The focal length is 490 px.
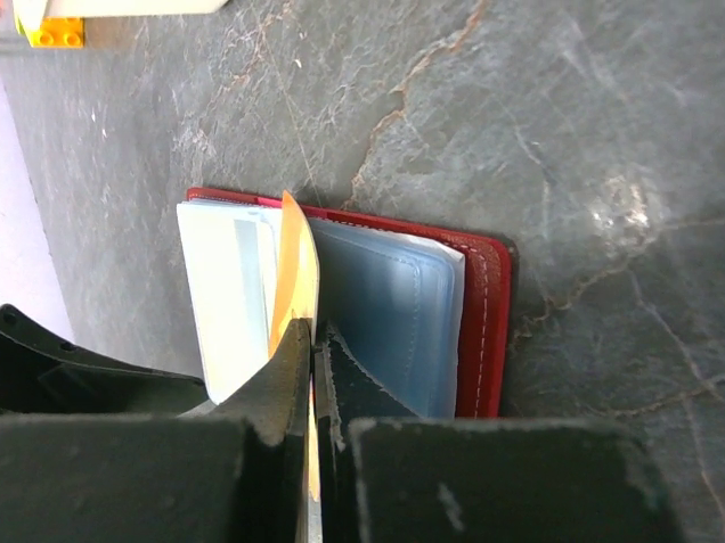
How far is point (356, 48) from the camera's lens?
0.12 m

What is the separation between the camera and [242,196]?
0.19 meters

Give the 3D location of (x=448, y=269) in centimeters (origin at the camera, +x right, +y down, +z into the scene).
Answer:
(1.8, 0.0, 10.9)

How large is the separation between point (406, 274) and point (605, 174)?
48mm

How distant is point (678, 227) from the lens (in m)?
0.08

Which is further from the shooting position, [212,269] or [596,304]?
[212,269]

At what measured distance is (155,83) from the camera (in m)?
0.23

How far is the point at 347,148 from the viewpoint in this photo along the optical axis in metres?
0.14

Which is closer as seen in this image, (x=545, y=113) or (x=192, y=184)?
(x=545, y=113)

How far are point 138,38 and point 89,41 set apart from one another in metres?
0.10

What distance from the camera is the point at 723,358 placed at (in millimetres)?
80

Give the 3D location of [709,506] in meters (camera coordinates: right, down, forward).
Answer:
(0.057, 0.039, 0.086)

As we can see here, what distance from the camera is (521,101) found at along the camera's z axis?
0.10m

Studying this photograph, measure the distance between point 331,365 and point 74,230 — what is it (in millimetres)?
508

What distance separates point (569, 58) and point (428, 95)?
3.2cm

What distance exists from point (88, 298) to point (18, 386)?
0.32 metres

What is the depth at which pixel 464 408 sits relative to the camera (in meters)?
0.12

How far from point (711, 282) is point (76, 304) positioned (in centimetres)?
68.1

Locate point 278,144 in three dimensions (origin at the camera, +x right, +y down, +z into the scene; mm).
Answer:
(-28, -42, 161)

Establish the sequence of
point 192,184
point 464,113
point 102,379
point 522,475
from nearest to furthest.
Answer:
1. point 522,475
2. point 464,113
3. point 192,184
4. point 102,379

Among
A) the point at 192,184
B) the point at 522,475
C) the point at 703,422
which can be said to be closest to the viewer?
the point at 522,475

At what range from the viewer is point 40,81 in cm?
47.1

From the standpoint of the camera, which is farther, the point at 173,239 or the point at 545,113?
the point at 173,239
